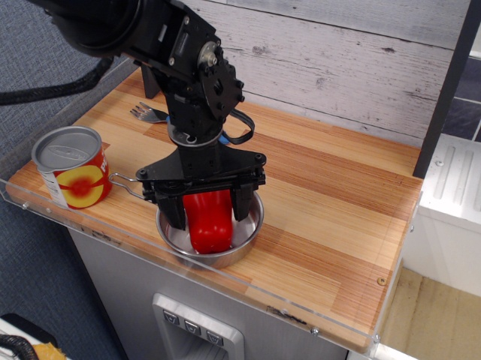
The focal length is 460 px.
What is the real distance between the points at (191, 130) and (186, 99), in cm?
2.7
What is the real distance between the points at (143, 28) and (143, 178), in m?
0.171
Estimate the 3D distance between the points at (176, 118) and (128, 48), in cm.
9.8
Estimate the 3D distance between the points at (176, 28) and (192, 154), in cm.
11.2
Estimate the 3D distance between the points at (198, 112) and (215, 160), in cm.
5.3
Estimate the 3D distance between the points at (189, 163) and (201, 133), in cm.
3.7
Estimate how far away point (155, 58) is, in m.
0.244
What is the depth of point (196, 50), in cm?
25.5
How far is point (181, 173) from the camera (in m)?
0.357
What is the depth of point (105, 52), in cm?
20.2
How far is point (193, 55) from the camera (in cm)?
25.5
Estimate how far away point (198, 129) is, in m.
0.309
